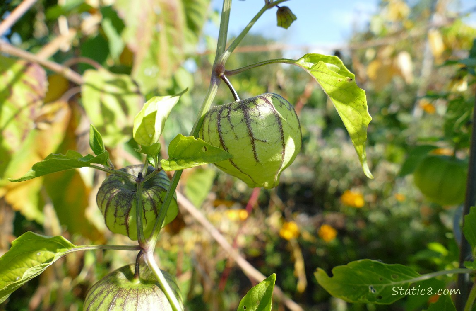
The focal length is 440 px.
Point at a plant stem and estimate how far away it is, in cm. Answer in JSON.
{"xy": [259, 65], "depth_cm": 17.1}
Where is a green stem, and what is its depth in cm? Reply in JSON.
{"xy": [104, 248], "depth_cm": 17.1}
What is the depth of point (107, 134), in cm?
30.2
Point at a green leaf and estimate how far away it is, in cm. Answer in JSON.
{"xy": [342, 97], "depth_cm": 16.3}
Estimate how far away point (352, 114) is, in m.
0.162
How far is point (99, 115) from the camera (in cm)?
30.8
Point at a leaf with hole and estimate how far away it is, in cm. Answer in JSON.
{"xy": [367, 282], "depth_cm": 20.8}
